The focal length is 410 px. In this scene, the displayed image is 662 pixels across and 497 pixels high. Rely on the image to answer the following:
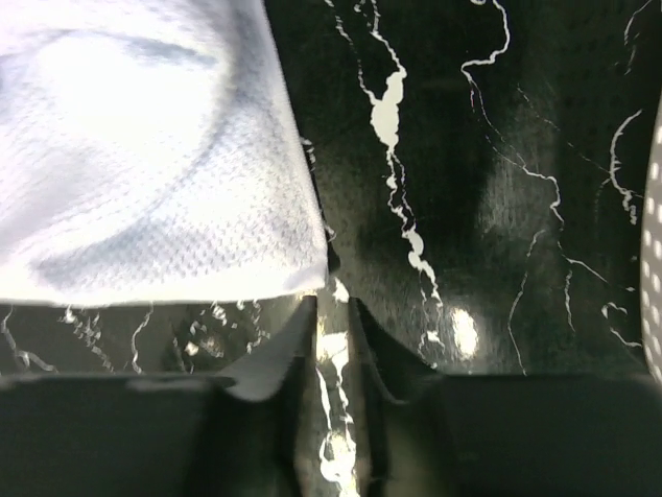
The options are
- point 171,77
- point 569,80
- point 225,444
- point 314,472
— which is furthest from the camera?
point 314,472

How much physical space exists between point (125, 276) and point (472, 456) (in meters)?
0.182

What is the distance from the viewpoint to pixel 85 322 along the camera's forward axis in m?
0.229

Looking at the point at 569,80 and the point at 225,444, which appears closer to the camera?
the point at 225,444

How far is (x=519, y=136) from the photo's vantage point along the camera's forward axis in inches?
5.91

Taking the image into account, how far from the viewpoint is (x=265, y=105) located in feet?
0.535

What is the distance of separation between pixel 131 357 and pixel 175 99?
14.7 cm

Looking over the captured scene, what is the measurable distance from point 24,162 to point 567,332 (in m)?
0.246

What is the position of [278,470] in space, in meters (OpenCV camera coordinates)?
(-0.010, 0.044, 0.080)

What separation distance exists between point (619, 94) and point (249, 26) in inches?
5.36

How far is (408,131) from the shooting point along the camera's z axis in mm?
159

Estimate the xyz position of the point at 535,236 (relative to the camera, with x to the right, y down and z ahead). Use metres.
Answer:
(0.080, -0.005, 0.159)

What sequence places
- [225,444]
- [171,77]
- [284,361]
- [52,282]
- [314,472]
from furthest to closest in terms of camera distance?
[314,472]
[52,282]
[171,77]
[284,361]
[225,444]

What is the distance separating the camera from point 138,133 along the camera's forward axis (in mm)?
168

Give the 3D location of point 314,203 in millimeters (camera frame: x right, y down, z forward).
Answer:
(-7, -19, 172)

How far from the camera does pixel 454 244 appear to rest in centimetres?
16.8

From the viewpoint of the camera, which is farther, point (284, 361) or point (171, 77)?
point (171, 77)

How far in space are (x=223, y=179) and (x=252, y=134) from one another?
0.072 feet

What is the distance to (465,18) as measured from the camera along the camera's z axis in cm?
14.3

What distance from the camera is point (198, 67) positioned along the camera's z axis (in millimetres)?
160

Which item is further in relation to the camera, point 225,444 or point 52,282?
point 52,282

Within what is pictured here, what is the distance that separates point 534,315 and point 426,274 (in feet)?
0.157

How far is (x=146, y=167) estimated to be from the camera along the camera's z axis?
0.554 ft
